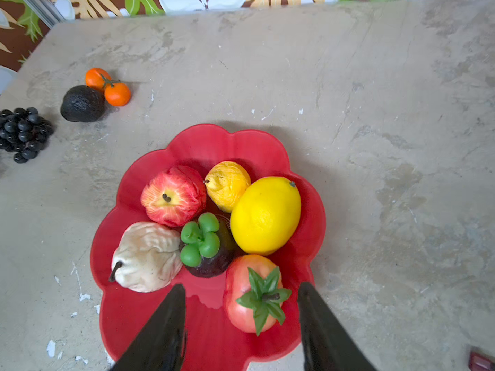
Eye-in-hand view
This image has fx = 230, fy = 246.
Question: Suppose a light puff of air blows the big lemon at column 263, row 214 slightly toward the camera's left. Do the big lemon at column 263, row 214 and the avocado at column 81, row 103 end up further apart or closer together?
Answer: Closer together.

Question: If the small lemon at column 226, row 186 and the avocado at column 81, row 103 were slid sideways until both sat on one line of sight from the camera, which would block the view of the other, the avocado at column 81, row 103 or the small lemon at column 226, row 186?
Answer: The small lemon.

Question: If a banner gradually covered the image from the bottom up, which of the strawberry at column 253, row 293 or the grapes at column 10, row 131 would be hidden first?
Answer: The strawberry.

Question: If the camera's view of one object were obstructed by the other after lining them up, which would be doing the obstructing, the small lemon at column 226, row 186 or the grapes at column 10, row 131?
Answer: The small lemon.

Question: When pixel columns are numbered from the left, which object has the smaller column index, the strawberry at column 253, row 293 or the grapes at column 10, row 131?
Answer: The grapes.

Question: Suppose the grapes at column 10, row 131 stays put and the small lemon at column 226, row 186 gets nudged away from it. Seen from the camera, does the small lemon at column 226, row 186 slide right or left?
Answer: Right.

